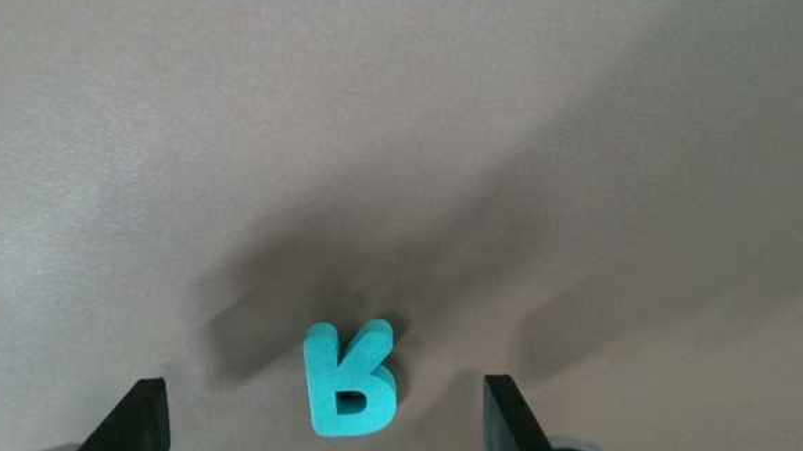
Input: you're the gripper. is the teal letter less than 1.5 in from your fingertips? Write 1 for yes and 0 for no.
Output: 1
